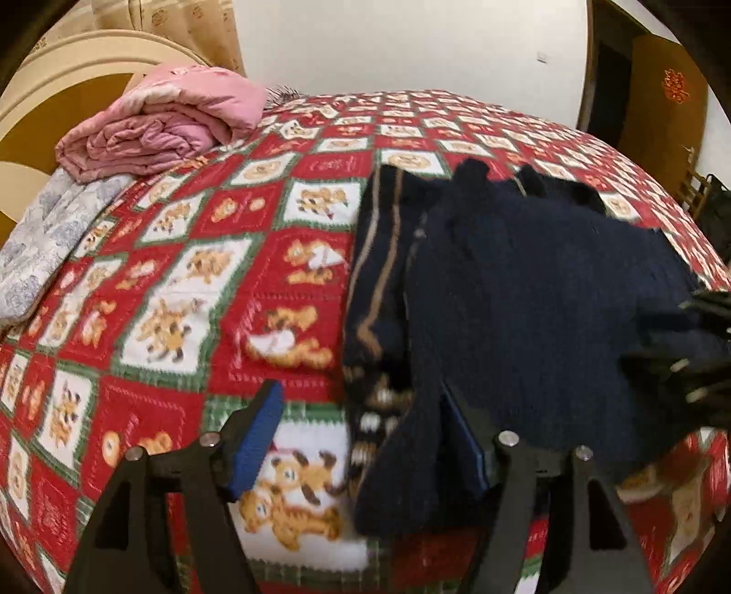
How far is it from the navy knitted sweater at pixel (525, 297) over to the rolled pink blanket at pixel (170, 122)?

approx. 63.4 centimetres

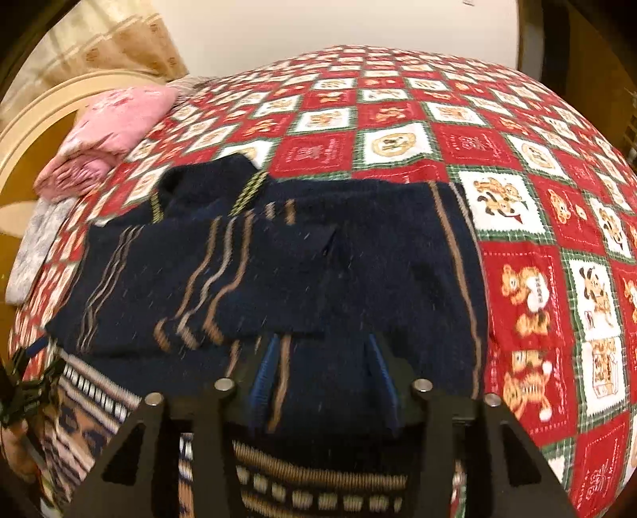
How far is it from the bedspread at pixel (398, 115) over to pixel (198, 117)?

approx. 49.6 centimetres

